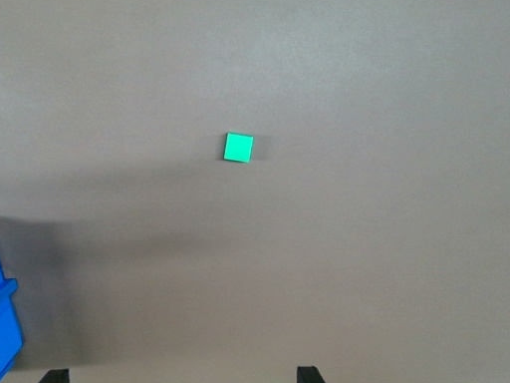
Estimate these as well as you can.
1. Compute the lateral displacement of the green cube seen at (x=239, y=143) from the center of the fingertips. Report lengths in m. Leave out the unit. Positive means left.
-0.055
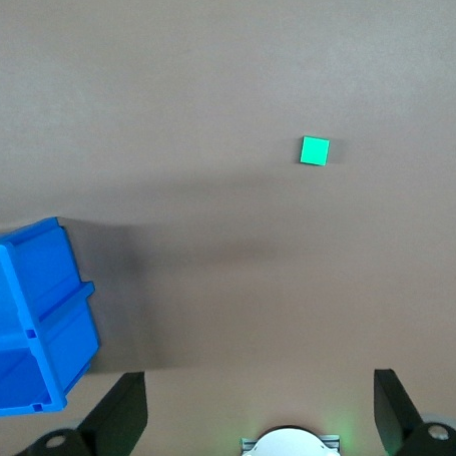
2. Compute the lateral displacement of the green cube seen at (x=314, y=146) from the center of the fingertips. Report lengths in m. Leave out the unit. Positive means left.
-0.053
